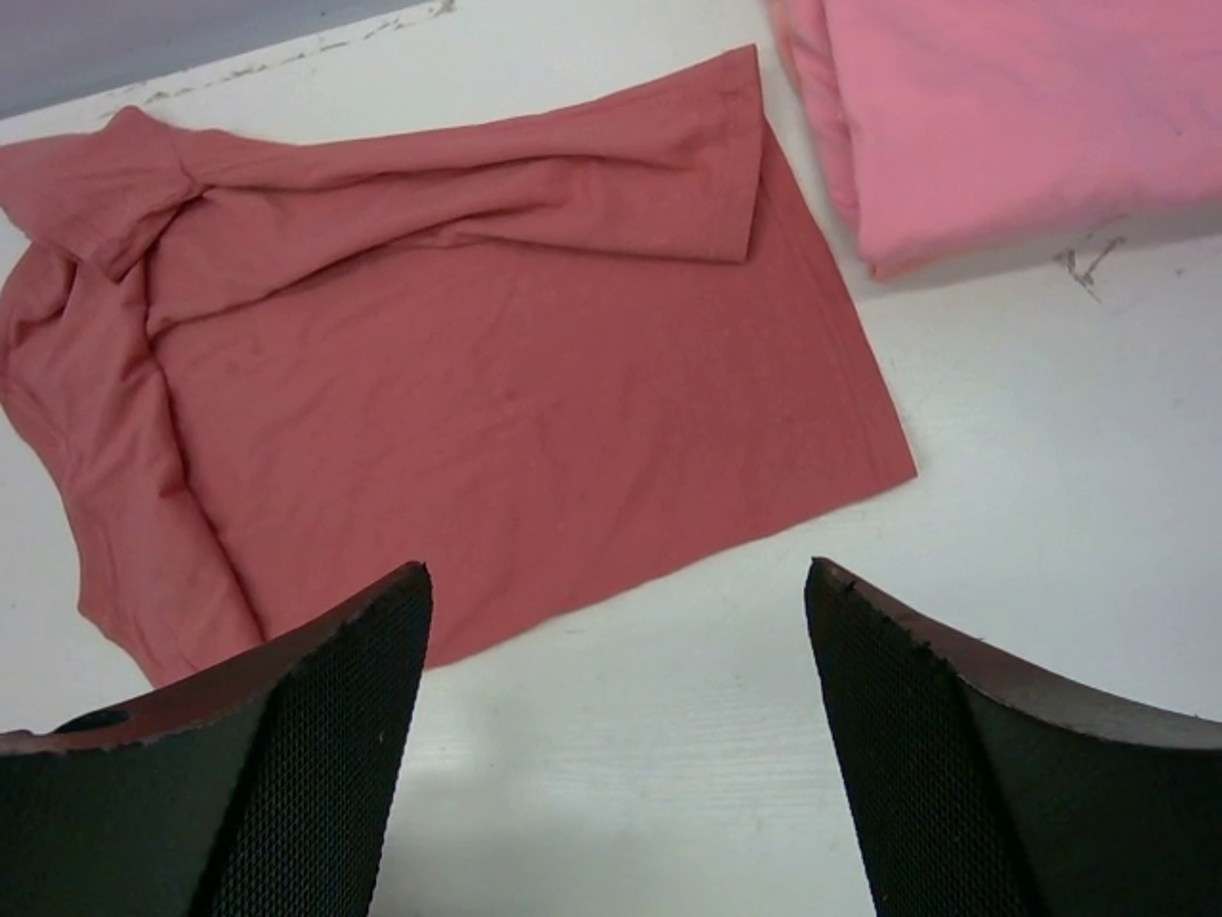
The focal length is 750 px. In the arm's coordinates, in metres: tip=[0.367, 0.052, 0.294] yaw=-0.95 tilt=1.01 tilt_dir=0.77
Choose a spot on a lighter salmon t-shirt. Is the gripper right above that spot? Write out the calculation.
Lighter salmon t-shirt: at (548, 358)
Going straight down, the gripper lands at: (742, 561)
Offset right in the picture ≈ -0.114 m
Offset up in the picture ≈ 0.122 m
Picture right, in the arm's axes = (cos(yaw), sin(yaw)) = (cos(-0.95), sin(-0.95)) = (0.582, -0.813)
Picture up, in the arm's axes = (-sin(yaw), cos(yaw)) = (0.813, 0.582)
Move = offset right * picture right + offset up * picture up = -0.114 * (0.582, -0.813) + 0.122 * (0.813, 0.582) = (0.033, 0.164) m
New position = tip + move = (0.367, 0.052) + (0.033, 0.164) = (0.400, 0.216) m
Distance to move = sqrt(0.033^2 + 0.164^2) = 0.167 m
Lined up (within 0.02 m)? 0.167 >= 0.02, so no
